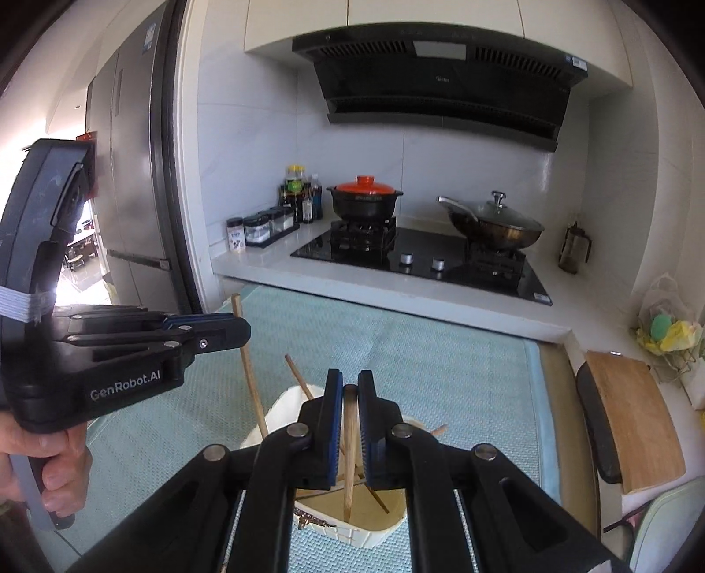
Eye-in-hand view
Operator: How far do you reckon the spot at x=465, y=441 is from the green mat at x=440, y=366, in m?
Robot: 0.164 m
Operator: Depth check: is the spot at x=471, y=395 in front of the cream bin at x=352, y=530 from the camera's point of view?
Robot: No
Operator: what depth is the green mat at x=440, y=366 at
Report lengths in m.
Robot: 0.477 m
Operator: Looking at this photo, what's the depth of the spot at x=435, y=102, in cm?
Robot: 69.4 cm
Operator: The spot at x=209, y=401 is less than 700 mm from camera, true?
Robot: Yes
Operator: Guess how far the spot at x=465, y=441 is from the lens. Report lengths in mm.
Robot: 339 mm
